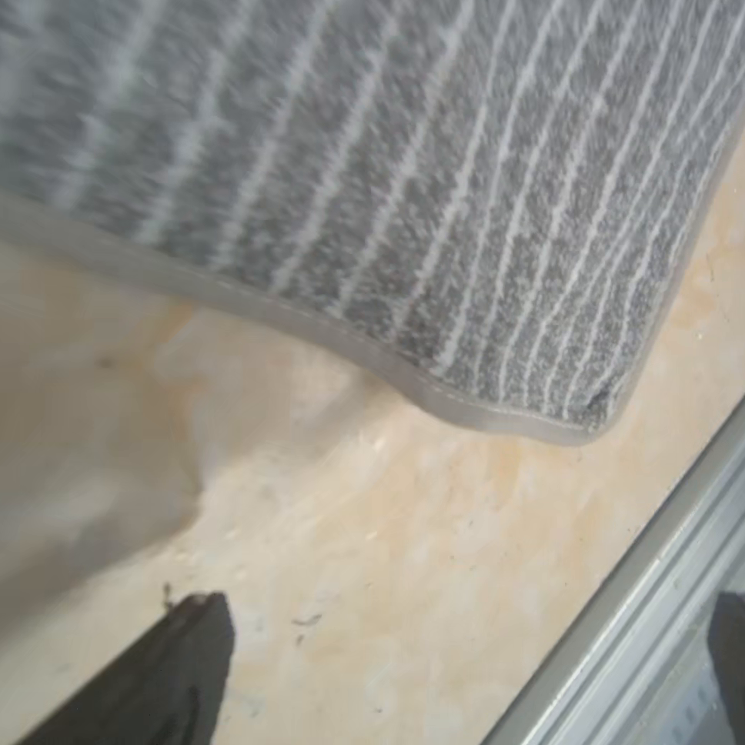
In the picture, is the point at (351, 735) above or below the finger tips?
below

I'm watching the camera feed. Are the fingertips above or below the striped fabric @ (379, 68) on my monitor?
below

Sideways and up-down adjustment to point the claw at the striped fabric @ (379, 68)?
left 0.012 meters, up 0.080 meters

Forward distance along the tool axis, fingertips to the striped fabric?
0.041 meters

